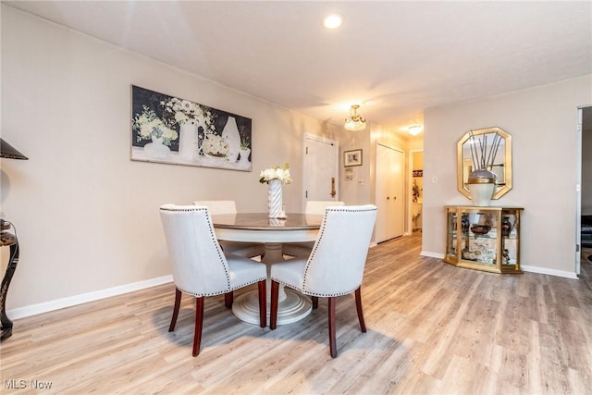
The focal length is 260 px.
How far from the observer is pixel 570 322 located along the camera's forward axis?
186cm

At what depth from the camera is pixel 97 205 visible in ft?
7.39

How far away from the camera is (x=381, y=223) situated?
4.98 meters

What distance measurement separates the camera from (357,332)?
173 centimetres

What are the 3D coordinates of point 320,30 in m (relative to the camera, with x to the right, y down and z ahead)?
(0.20, -1.36, 2.08)

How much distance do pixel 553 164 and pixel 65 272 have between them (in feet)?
16.9

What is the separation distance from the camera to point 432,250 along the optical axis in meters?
3.90

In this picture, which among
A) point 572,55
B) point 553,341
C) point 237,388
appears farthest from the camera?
point 572,55

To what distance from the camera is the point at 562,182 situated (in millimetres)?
2980

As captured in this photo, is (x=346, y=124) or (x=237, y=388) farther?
(x=346, y=124)

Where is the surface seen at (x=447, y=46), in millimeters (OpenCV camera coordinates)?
(1344, -1340, 2268)

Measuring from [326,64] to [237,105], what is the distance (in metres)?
1.28

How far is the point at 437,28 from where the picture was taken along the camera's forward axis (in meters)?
2.02

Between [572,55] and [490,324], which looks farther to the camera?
[572,55]

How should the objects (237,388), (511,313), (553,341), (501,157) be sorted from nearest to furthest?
(237,388) → (553,341) → (511,313) → (501,157)

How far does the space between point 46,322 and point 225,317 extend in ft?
4.16

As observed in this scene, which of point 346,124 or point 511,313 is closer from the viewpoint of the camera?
point 511,313

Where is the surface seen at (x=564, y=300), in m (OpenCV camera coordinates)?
(2.39, 0.91, 2.27)

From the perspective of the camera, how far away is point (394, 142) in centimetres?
541

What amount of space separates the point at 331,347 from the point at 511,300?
6.25 feet

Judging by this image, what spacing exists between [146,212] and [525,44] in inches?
151

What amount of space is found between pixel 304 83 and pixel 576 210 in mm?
3433

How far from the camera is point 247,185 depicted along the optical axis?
3457mm
